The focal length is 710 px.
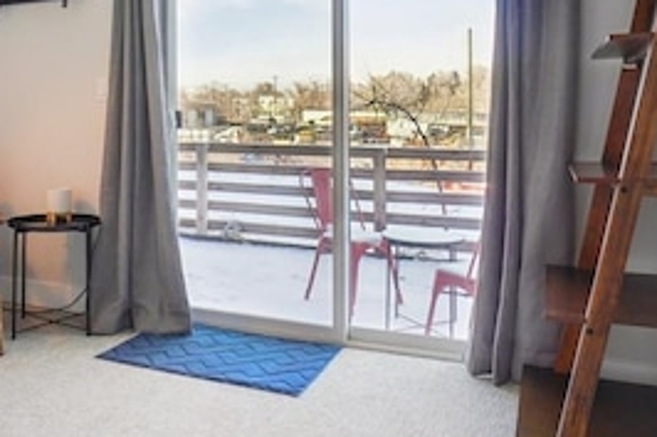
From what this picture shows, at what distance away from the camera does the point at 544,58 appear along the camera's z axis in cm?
279

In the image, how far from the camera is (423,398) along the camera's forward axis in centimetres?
275

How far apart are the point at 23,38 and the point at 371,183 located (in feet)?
6.69

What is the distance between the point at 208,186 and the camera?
349cm

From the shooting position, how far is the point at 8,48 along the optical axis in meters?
3.62

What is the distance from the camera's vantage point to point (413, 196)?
3.22m

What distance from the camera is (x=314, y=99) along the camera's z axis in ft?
10.7

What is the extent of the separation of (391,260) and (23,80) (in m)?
2.16

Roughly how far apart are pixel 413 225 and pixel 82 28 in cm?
194

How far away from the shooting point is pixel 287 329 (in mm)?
3396

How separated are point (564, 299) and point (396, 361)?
37.8 inches

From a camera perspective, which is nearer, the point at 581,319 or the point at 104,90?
the point at 581,319

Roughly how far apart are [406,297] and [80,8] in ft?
7.12

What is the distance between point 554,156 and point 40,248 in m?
2.58

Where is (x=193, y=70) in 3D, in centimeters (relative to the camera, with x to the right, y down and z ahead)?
(-68, -75, 346)

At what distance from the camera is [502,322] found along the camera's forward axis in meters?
2.91

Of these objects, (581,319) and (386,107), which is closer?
(581,319)

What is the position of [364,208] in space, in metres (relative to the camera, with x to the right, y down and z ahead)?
(0.14, -0.05, 3.30)

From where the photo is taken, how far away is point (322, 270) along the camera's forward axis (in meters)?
3.40

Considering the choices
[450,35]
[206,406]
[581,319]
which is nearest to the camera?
[581,319]

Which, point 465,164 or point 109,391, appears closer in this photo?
point 109,391

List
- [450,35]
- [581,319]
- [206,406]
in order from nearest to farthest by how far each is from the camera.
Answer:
[581,319] < [206,406] < [450,35]

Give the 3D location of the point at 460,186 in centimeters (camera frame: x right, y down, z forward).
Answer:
(54, -15, 314)
